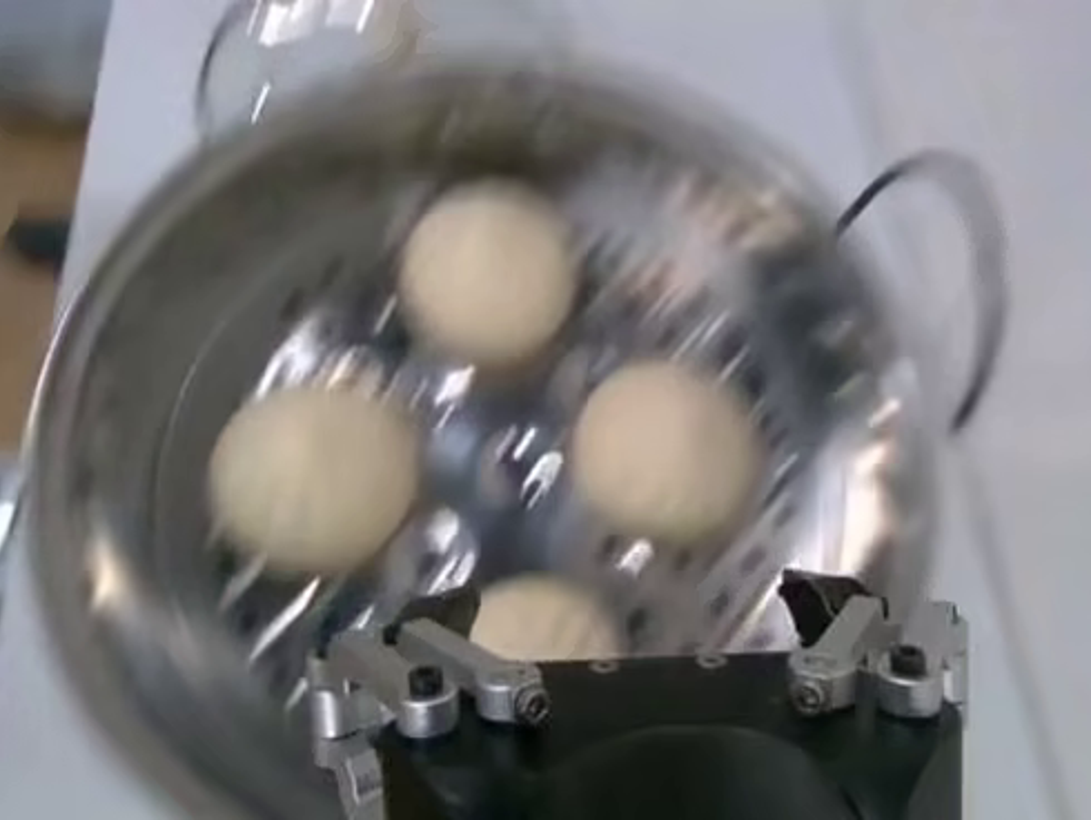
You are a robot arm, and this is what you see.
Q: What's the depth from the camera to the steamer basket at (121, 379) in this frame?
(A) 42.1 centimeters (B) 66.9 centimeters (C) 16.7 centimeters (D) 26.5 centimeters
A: D
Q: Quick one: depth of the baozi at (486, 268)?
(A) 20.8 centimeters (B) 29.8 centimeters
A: B
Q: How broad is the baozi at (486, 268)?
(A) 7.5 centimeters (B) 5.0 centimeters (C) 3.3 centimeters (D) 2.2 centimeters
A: A
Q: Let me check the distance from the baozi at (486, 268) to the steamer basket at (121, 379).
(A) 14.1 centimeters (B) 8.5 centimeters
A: A
